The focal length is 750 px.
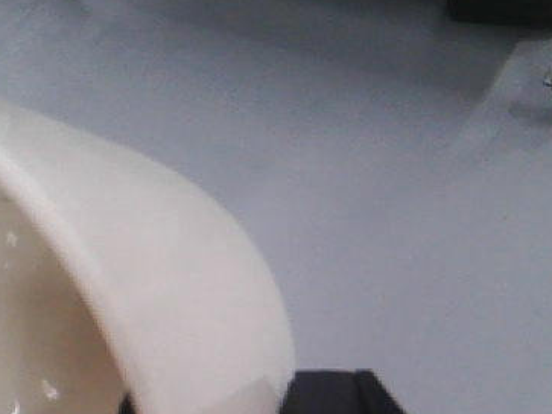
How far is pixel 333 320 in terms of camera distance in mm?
1347

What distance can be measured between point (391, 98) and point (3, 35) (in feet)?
3.297

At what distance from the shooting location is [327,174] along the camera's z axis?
1.574m

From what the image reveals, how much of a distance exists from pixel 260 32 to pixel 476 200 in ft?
2.338

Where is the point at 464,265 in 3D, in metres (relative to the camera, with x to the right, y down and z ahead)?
(0.349, 0.109, 1.408)

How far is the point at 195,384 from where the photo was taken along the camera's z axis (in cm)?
9.4

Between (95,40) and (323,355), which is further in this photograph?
(95,40)

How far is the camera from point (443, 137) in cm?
163.1

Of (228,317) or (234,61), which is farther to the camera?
(234,61)

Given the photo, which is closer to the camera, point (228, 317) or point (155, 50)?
point (228, 317)

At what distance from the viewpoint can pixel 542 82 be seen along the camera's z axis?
1.721 metres

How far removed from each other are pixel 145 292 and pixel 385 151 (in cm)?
153.3

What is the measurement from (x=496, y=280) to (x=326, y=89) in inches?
24.20

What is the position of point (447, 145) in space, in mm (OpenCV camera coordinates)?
(364, -131, 1614)

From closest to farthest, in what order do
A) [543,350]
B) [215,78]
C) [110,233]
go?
[110,233], [543,350], [215,78]

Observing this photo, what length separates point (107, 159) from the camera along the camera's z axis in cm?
12.2

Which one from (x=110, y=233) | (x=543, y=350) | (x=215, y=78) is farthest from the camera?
(x=215, y=78)

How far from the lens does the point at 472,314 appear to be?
1339mm

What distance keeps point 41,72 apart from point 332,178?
781 millimetres

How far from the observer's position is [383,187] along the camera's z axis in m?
1.540

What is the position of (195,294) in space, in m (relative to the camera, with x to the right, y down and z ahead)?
(-0.012, 0.013, 0.111)

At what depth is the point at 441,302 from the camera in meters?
1.359
